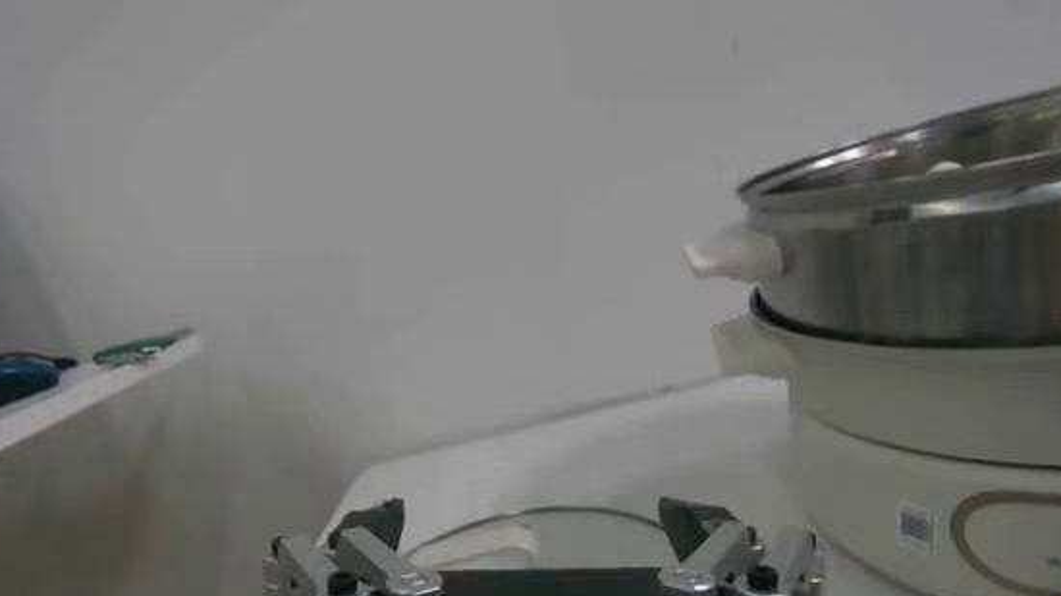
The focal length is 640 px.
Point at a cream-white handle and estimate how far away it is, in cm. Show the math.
Pixel: (739, 257)
Endpoints: (683, 252), (780, 252)
Size in pixels = 780 - 683 = 97 px
Real size ≈ 5.6 cm
Distance from the camera = focal length · real size / size in pixels = 640 · 5.6 / 97 = 36.9 cm
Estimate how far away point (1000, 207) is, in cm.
23.8
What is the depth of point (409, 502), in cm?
61.6
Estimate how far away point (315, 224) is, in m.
0.703
